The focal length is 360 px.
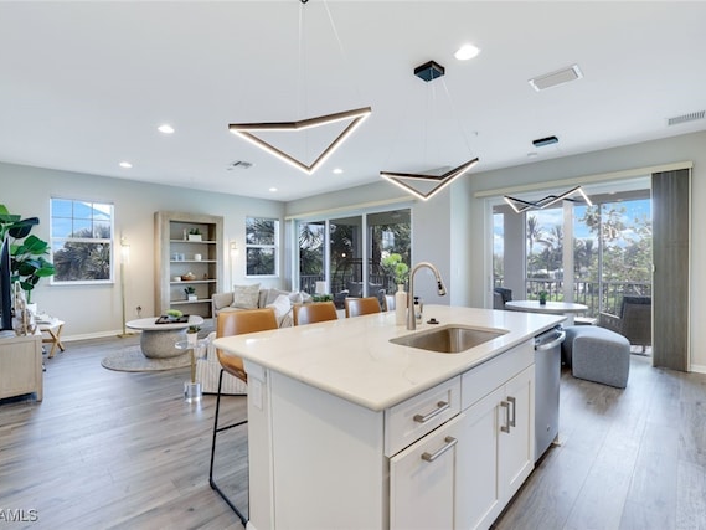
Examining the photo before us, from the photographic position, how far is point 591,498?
2034mm

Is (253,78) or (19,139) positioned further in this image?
(19,139)

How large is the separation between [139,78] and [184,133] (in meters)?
1.29

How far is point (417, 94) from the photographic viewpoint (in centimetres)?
329

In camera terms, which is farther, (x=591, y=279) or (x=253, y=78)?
(x=591, y=279)

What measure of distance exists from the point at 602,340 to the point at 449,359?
329 cm

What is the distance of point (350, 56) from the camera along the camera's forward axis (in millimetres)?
2653

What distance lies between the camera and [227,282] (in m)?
7.92

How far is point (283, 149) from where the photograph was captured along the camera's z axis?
4.79 meters

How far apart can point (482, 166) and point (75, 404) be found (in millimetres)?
6028

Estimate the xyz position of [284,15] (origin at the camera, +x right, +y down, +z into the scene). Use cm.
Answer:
(-42, -152, 221)

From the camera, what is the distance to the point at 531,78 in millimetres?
3023

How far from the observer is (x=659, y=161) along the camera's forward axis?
4.56 metres

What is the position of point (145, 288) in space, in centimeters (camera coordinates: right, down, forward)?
(-393, 45, 683)

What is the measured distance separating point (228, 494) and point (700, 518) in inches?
98.0

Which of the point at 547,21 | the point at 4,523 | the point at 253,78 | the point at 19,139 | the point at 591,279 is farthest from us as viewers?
the point at 591,279

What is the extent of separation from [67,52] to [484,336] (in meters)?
3.49

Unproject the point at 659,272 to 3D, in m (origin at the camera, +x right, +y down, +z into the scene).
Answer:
(3.75, 0.09, 4.51)

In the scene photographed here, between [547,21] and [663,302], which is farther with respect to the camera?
[663,302]

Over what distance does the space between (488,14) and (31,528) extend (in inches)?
148

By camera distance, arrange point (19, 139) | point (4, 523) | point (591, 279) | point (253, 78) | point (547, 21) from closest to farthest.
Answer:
point (4, 523) < point (547, 21) < point (253, 78) < point (19, 139) < point (591, 279)

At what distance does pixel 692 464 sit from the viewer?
7.72ft

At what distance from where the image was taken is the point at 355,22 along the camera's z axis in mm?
2288
